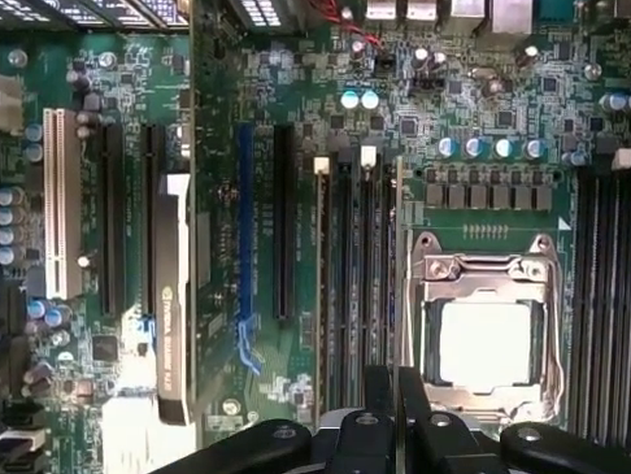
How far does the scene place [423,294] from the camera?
0.239 meters

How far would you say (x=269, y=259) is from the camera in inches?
9.73

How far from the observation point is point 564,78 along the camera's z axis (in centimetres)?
23.2

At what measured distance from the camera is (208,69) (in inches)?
7.30

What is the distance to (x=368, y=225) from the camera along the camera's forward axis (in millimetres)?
239

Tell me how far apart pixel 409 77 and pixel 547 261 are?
0.109 meters

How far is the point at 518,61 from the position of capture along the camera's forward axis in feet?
0.752

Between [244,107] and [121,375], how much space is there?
0.143 metres

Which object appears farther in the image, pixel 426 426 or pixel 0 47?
pixel 0 47

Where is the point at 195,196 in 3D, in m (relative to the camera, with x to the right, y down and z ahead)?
(-0.040, -0.014, 0.176)

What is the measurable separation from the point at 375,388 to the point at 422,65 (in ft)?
0.515

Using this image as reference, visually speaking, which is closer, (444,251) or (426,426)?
(426,426)

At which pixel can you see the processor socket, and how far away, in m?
[483,343], 0.237 m

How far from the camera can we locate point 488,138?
0.772ft

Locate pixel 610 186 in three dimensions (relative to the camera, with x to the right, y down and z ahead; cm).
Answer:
(13.9, -2.4, 23.0)

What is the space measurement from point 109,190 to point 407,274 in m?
0.142

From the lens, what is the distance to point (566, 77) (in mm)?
231

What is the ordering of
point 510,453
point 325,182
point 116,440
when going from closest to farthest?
1. point 510,453
2. point 325,182
3. point 116,440
